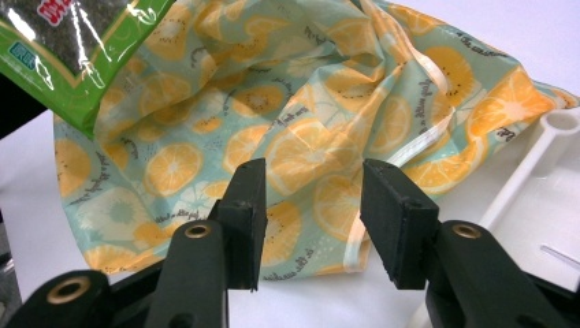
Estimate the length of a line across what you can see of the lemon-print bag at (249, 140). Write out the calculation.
Real size: about 28.4 cm
Opposite edges: (55, 140), (509, 140)
Apparent size = 509 - 55 = 454 px
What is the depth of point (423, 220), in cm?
7.3
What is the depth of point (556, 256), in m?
0.142
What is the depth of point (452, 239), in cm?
6.6
